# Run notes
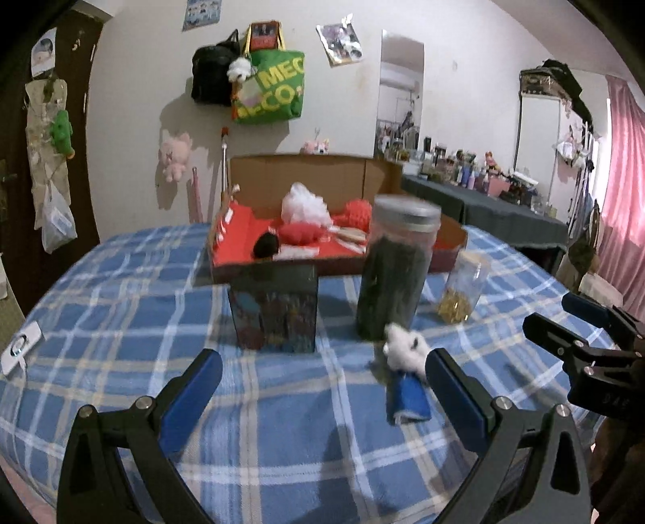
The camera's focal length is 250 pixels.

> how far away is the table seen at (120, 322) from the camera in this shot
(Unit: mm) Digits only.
208
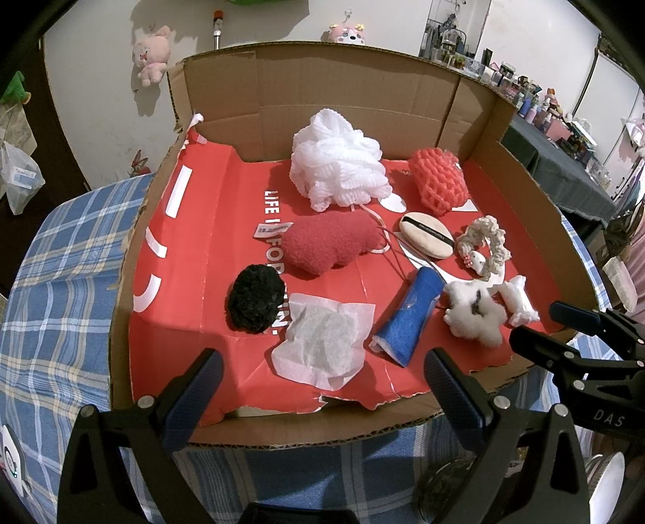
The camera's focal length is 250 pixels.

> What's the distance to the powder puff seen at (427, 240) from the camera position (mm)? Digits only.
193
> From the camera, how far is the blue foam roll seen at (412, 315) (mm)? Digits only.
152
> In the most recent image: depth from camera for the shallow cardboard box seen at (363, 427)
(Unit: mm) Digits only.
104
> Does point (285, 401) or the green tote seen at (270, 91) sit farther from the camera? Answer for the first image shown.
green tote seen at (270, 91)
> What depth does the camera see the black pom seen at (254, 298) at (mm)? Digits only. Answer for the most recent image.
136
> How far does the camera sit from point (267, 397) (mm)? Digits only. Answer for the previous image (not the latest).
165
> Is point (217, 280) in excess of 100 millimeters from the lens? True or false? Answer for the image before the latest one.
True.
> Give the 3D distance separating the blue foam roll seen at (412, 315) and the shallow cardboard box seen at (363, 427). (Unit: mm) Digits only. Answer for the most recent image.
78
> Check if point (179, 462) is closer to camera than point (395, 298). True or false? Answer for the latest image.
True.
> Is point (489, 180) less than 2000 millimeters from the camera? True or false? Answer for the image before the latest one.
True.
